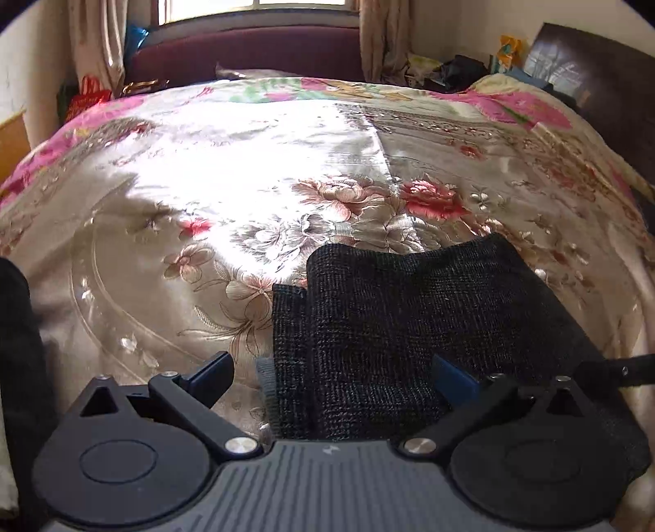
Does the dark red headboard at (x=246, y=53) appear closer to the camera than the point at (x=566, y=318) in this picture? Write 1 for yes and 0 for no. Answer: 0
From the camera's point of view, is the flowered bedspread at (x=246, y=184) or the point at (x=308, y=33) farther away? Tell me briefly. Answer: The point at (x=308, y=33) is further.
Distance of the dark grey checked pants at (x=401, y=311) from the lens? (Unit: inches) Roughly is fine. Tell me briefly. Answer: Approximately 6 in.
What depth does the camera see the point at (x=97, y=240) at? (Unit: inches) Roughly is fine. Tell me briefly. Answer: The point at (x=97, y=240) sits about 10 in away.
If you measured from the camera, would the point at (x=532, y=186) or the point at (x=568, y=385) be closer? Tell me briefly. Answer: Closer: the point at (x=568, y=385)
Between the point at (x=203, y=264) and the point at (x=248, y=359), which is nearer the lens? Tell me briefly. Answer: The point at (x=248, y=359) is closer to the camera.
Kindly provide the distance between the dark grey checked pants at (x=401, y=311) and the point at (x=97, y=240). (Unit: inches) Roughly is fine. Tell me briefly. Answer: Roughly 12 in in a straight line.
